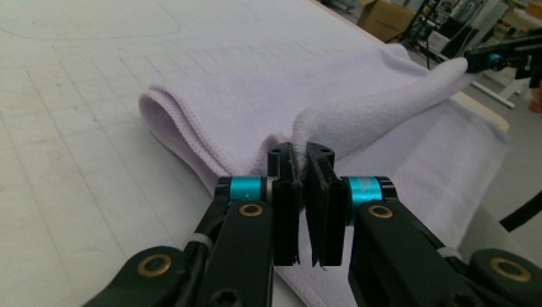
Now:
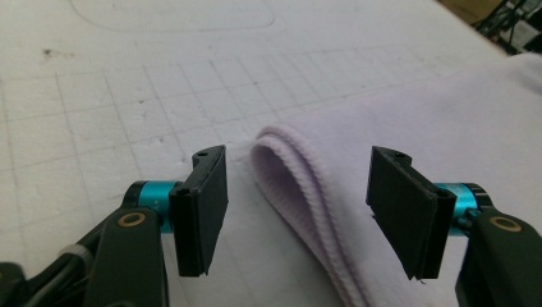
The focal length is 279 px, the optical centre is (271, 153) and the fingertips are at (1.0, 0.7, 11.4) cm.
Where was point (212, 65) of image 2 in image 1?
[122, 61]
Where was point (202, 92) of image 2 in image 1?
[112, 78]
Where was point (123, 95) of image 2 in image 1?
[42, 81]
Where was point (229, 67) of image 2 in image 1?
[136, 61]
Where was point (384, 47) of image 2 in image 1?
[277, 45]
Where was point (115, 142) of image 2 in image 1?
[35, 110]
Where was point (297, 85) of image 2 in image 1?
[195, 71]
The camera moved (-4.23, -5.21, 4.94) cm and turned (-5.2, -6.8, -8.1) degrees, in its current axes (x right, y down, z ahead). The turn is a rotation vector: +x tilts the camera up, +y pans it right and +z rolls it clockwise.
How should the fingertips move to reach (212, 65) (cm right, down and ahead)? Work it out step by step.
Same point in image 1: (122, 61)
Lens distortion: small
With the camera's turn undone = (122, 61) rotated by (5.2, 6.8, 8.1) degrees = (173, 20)
Parallax in y = 20 - 65 = -45 px
Pixels from centre = 20 - 153 = -133 px
Depth = (focal length * move down - pixels from centre * move ahead) / parallax = (279 * (-5.21) - (-133) * 4.94) / (-45) = (-1453.59 - (-657.02)) / (-45) = -796.57 / (-45) = 17.7 cm
Right of the camera = (x - centre x) * depth / focal length = (212 - 271) * 17.7 / 279 = -3.7 cm
Down from the camera = (y - centre y) * depth / focal length = (65 - 153) * 17.7 / 279 = -5.6 cm
From the fingertips = (right, down, depth) - fingertips = (-3.7, -5.6, 17.7) - (1.0, 0.7, 11.4) = (-4.7, -6.3, 6.3) cm
Between the fingers? no
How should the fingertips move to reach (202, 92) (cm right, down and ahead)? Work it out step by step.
Same point in image 1: (112, 78)
Lens distortion: small
With the camera's turn undone = (112, 78) rotated by (5.2, 6.8, 8.1) degrees = (162, 36)
Parallax in y = 36 - 92 = -56 px
Pixels from centre = 36 - 153 = -117 px
Depth = (focal length * move down - pixels from centre * move ahead) / parallax = (279 * (-5.21) - (-117) * 4.94) / (-56) = (-1453.59 - (-577.98)) / (-56) = -875.61 / (-56) = 15.6 cm
Right of the camera = (x - centre x) * depth / focal length = (202 - 271) * 15.6 / 279 = -3.9 cm
Down from the camera = (y - centre y) * depth / focal length = (92 - 153) * 15.6 / 279 = -3.4 cm
From the fingertips = (right, down, depth) - fingertips = (-3.9, -3.4, 15.6) - (1.0, 0.7, 11.4) = (-4.9, -4.1, 4.2) cm
Between the fingers? no
